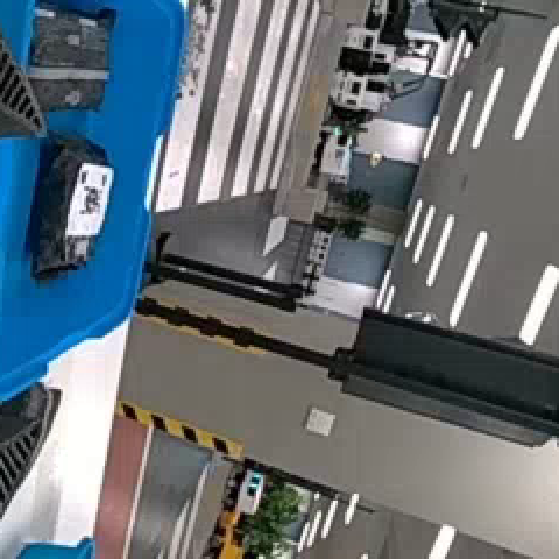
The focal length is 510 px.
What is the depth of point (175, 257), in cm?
293.2
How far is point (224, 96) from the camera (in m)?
3.422
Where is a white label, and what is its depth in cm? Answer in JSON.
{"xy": [89, 199], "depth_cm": 46.4}
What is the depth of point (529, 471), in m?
2.409
